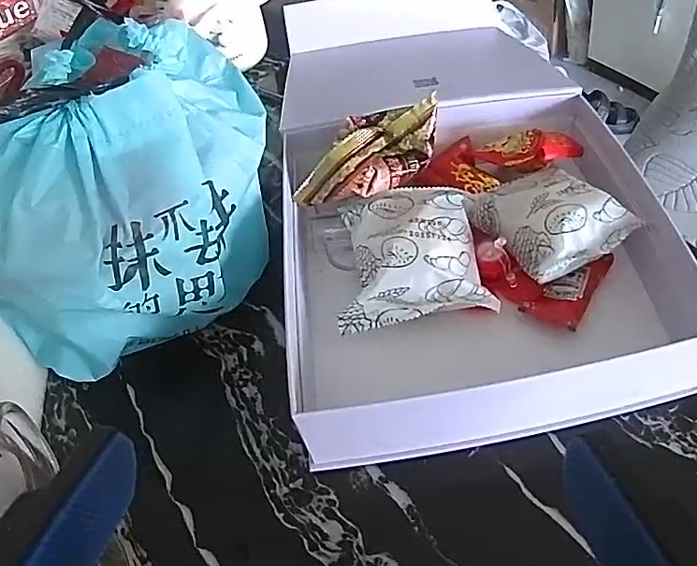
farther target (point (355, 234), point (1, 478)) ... point (355, 234)
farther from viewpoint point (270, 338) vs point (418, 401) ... point (270, 338)
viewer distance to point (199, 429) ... 32 cm
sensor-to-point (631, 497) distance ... 8 cm
